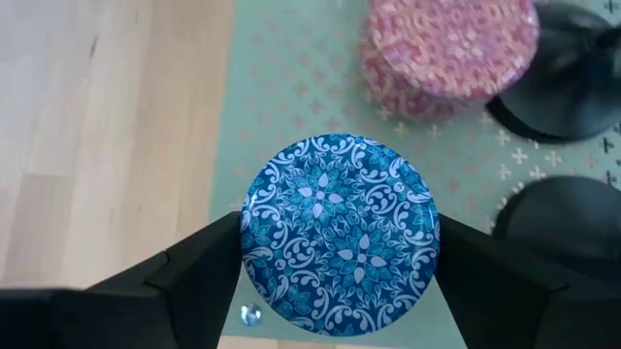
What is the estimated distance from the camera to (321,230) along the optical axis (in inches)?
3.40

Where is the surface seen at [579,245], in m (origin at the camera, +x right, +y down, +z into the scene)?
(0.106, 0.029, 0.122)

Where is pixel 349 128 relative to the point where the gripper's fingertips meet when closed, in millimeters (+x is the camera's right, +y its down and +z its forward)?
(8, -38, 33)

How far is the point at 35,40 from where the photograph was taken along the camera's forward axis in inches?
11.67

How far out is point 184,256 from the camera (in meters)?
0.072

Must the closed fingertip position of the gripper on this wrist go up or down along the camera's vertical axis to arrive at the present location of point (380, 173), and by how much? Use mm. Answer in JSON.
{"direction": "up", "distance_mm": 18}

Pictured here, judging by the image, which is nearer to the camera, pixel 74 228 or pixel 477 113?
pixel 477 113

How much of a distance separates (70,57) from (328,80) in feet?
0.934

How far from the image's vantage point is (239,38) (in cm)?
15.1

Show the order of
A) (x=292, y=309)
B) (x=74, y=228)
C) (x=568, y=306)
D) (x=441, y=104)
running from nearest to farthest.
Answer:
(x=568, y=306)
(x=292, y=309)
(x=441, y=104)
(x=74, y=228)

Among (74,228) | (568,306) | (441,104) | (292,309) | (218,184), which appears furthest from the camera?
(74,228)

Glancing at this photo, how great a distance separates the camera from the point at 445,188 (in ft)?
0.452

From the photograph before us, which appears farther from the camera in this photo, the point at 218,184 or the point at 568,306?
the point at 218,184

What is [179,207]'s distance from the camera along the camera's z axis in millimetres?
273

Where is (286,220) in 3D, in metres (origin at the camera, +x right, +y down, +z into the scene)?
(-0.006, 0.013, 0.088)

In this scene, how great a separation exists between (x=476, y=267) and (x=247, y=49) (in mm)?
130

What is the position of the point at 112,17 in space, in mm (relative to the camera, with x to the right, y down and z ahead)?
(-190, -149, 301)

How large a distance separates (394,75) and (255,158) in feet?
0.223

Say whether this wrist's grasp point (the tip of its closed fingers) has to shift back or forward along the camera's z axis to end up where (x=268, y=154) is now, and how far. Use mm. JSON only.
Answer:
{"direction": "forward", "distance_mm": 32}

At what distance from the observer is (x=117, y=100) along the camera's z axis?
0.288 meters

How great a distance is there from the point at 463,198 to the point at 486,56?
0.195 feet

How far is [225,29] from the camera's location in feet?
0.983

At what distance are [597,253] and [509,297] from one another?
0.280 ft

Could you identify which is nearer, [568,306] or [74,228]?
[568,306]

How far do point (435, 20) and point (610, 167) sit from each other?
10.9 centimetres

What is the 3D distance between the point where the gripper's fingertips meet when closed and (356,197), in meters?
0.025

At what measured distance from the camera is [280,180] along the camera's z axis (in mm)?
91
